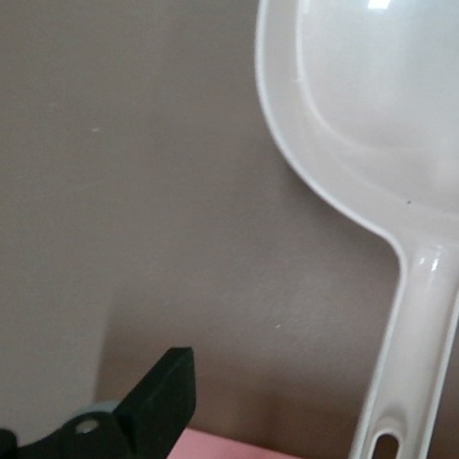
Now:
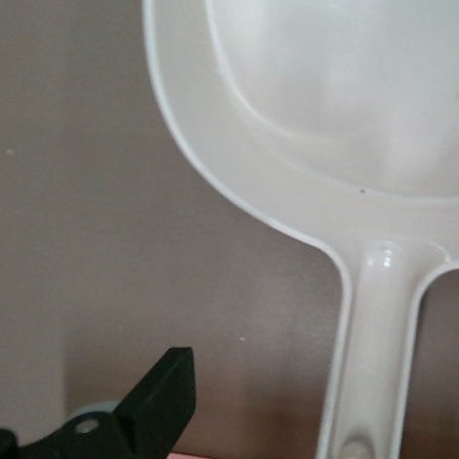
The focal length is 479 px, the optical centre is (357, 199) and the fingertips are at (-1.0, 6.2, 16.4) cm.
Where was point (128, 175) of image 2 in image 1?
[200, 161]
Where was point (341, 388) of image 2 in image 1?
[386, 366]
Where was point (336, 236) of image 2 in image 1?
[396, 231]
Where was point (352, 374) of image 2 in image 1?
[394, 357]
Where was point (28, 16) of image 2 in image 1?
[137, 17]
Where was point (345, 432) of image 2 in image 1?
[382, 407]
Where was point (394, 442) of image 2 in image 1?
[430, 416]
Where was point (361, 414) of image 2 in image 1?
[398, 392]
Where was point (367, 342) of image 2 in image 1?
[412, 327]
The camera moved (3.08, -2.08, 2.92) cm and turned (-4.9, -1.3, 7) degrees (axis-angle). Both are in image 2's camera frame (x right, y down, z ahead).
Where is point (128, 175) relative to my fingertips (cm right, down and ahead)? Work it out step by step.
Match in image 1: (200, 161)
Lens distortion: small
Without the rotation = (200, 161) rotated by (4.9, 1.3, -7) degrees = (205, 139)
Shift in x = 205 - 128 = 77 px
Pixels from centre = 205 - 357 = -152 px
Depth = (focal length * move right - pixels from centre * move ahead) / shift = (479 * 3.08 - (-152) * 2.92) / 77 = (1475.32 - (-443.84)) / 77 = 1919.16 / 77 = 24.9 cm
Right of the camera = (x - centre x) * depth / focal length = (128 - 357) * 24.9 / 479 = -11.9 cm
Down from the camera = (y - centre y) * depth / focal length = (175 - 199) * 24.9 / 479 = -1.2 cm
From the fingertips = (right, down, depth) - fingertips = (-11.9, -1.2, 24.9) - (-1.0, 6.2, 16.4) = (-10.9, -7.4, 8.5) cm
Is that point where the fingertips would close? no
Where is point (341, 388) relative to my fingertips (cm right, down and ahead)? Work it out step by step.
Match in image 1: (386, 366)
Lens distortion: small
Without the rotation = (386, 366) rotated by (4.9, 1.3, -7) degrees = (413, 316)
Shift in x = 413 - 341 = 72 px
Pixels from centre = 413 - 357 = 56 px
Depth = (focal length * move right - pixels from centre * move ahead) / shift = (479 * 3.08 - 56 * 2.92) / 72 = (1475.32 - 163.52) / 72 = 1311.8 / 72 = 18.2 cm
Right of the camera = (x - centre x) * depth / focal length = (341 - 357) * 18.2 / 479 = -0.6 cm
Down from the camera = (y - centre y) * depth / focal length = (388 - 199) * 18.2 / 479 = 7.2 cm
From the fingertips = (right, down, depth) - fingertips = (-0.6, 7.2, 18.2) - (-1.0, 6.2, 16.4) = (0.4, 1.0, 1.8) cm
Is that point where the fingertips would close? no
